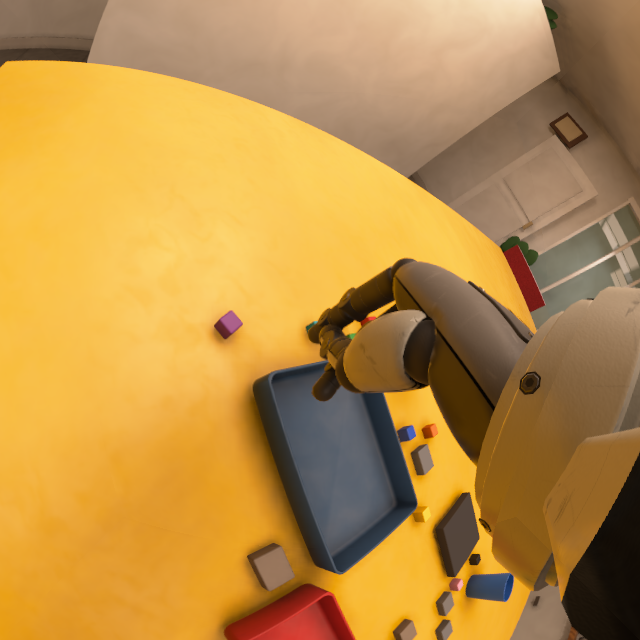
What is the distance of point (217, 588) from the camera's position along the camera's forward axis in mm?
155

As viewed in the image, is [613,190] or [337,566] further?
[613,190]

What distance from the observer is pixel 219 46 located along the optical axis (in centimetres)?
105.9

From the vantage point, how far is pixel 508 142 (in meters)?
2.938

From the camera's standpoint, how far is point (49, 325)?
159 millimetres

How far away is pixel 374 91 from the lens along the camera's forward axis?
168.2 cm

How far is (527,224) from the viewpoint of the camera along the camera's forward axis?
2.794 metres

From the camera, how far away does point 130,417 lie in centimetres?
18.1

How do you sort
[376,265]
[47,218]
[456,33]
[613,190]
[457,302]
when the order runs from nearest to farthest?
[457,302] < [47,218] < [376,265] < [456,33] < [613,190]

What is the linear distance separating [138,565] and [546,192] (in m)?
4.196

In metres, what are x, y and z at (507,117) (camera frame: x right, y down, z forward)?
(2.696, -2.912, 2.846)

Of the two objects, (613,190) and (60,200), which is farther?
(613,190)

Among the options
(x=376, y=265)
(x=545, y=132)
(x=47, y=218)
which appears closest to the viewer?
(x=47, y=218)

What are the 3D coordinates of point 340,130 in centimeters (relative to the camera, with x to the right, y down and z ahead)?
(16.7, -154.3, 202.0)

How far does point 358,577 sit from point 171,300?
0.354 metres

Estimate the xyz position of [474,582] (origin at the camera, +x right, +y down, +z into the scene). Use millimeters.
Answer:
(280, 476, 319)

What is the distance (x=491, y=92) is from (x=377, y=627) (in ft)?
10.675

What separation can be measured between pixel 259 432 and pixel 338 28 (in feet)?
6.772

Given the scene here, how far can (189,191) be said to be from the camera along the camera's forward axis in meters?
0.299

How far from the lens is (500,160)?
3088mm

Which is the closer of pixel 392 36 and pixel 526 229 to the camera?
pixel 392 36

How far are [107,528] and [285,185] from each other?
0.476 meters

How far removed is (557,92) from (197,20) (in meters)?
4.476
